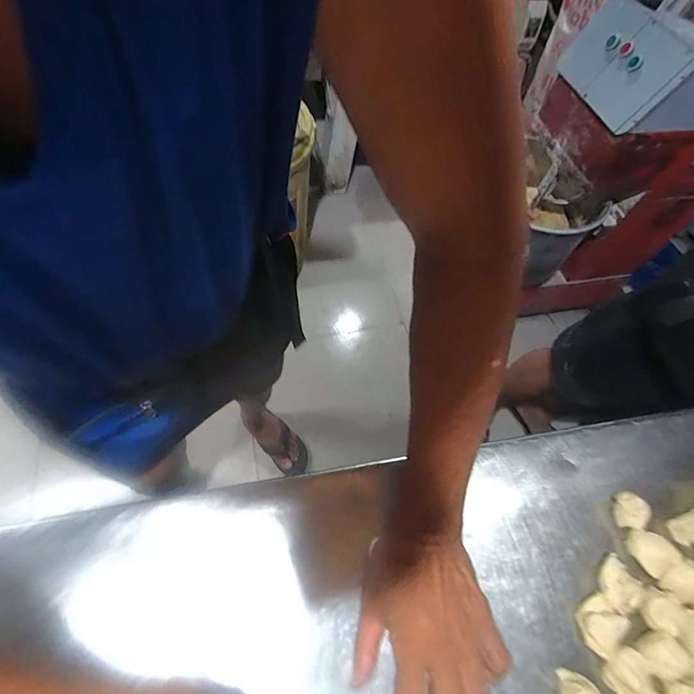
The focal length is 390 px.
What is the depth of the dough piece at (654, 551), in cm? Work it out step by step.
Endpoints: (630, 530), (668, 570)
True span ~ 5.0 cm
Span in pixels = sqrt((668 - 630)**2 + (570 - 530)**2) = 55 px
Distance = focal length * true span / span in pixels = 390 * 5.0 / 55 = 35.5 cm
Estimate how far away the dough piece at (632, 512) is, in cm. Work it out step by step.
Endpoints: (611, 510), (651, 510)
True span ~ 3.7 cm
Span in pixels = 651 - 611 = 40 px
Distance = focal length * true span / span in pixels = 390 * 3.7 / 40 = 36.1 cm
